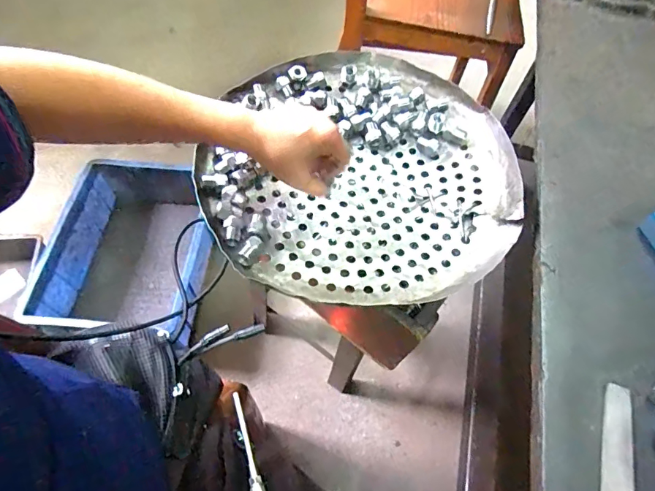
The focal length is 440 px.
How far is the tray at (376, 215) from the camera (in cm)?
55.0
